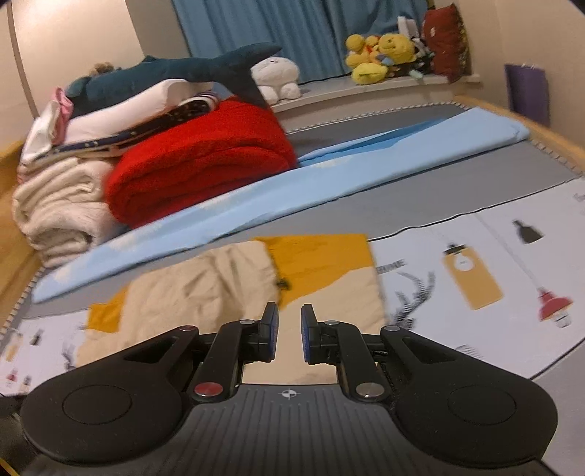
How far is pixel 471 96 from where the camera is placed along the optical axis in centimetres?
93.4

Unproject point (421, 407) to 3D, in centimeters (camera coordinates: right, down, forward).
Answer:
(2.8, 3.5, 4.7)

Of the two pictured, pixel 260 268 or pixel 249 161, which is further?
pixel 249 161

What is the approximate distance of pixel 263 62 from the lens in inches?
40.76

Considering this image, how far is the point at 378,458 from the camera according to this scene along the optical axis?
0.119 ft

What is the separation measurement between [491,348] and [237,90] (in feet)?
3.012

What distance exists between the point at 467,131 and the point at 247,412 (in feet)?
2.734

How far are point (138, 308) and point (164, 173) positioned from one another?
395mm

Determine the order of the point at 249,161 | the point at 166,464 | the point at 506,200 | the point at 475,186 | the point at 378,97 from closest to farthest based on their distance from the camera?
1. the point at 166,464
2. the point at 506,200
3. the point at 475,186
4. the point at 249,161
5. the point at 378,97

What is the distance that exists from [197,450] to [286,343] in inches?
12.18

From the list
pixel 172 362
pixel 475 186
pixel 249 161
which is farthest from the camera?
pixel 249 161

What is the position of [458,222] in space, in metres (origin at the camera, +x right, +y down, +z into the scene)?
(0.297, -0.042, 0.422)

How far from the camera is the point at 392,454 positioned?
0.036 metres

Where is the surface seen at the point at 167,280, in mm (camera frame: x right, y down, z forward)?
(-236, 65, 480)

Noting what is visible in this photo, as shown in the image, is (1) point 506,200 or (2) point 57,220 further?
(2) point 57,220

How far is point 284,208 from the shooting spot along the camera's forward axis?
0.619 m

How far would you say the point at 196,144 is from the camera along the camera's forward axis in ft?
2.075

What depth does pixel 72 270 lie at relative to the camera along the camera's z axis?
0.703 metres

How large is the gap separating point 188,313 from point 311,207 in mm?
349

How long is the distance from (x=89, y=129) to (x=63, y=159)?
157mm

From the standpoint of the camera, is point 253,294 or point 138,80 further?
point 138,80

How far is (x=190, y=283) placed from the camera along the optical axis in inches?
18.21

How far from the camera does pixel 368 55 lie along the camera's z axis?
1019 mm
